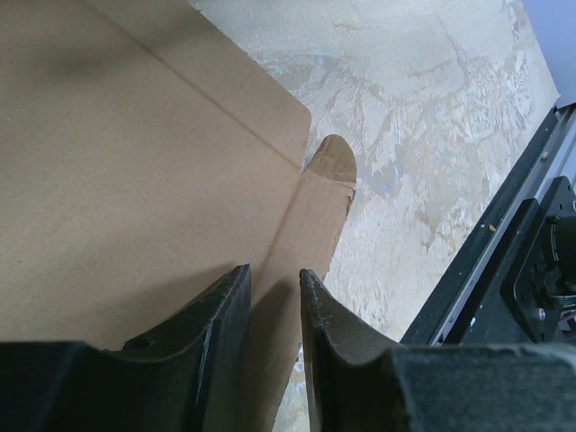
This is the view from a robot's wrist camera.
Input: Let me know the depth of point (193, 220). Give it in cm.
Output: roughly 14.6 cm
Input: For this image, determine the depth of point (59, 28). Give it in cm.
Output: roughly 12.8 cm
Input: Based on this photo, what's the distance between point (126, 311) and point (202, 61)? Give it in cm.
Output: roughly 11.2 cm
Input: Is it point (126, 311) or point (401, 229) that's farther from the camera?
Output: point (401, 229)
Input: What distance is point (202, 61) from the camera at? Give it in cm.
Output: roughly 15.9 cm
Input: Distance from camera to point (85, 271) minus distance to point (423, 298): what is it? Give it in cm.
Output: roughly -10.1 cm
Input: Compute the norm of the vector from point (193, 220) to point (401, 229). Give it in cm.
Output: roughly 13.4 cm
